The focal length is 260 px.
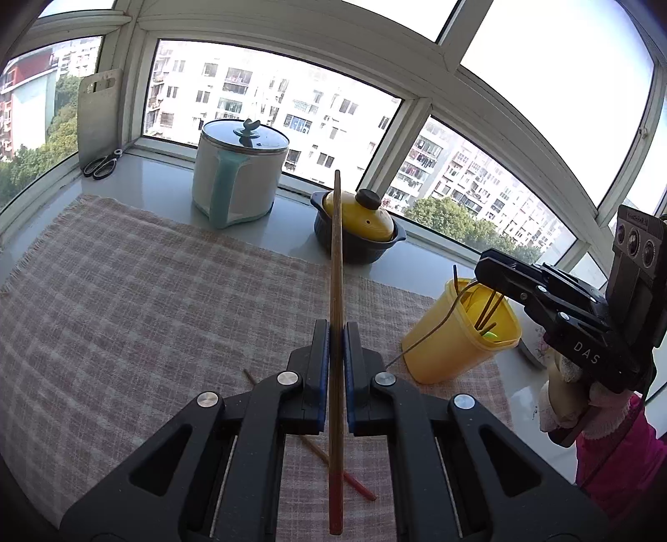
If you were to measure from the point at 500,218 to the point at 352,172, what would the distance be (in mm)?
491

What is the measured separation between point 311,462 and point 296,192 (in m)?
0.553

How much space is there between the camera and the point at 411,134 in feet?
1.625

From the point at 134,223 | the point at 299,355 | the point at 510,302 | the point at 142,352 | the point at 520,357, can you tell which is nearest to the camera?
the point at 299,355

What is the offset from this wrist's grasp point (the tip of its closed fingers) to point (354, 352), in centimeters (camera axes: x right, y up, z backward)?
(0.8, 0.0, 3.6)

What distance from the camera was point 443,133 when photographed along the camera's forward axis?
0.525m

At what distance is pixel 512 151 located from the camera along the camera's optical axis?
47.2 cm

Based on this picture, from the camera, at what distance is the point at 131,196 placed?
0.382m

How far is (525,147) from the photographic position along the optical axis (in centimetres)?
45.6

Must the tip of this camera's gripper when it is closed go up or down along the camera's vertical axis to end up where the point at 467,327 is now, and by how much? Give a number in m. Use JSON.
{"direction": "down", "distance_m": 0.041}

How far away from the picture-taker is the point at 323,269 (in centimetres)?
45.3

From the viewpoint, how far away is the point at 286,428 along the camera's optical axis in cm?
6.7

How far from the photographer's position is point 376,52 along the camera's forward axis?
36.8cm

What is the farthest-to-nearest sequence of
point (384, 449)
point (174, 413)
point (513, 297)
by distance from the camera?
point (384, 449)
point (174, 413)
point (513, 297)

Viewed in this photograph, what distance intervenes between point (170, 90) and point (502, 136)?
81.7 centimetres

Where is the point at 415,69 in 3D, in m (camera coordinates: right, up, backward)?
(0.161, 0.384, -0.384)

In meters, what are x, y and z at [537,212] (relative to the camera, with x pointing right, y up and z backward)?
(0.679, 0.171, -0.649)

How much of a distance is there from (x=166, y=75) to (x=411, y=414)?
2.499ft

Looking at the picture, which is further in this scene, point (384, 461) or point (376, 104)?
point (376, 104)

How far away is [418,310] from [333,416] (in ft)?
1.316

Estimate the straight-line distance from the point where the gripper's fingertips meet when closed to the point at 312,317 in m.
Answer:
0.245

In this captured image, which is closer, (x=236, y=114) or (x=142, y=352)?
(x=142, y=352)

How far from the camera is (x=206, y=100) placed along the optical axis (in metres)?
0.472

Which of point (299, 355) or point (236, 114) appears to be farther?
point (236, 114)

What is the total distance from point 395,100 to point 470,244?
513 mm

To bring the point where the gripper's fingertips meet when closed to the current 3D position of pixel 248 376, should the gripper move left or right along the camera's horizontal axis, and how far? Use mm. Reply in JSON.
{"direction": "left", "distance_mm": 100}

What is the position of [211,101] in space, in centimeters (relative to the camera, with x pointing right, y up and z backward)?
(-29.4, 38.9, -47.5)
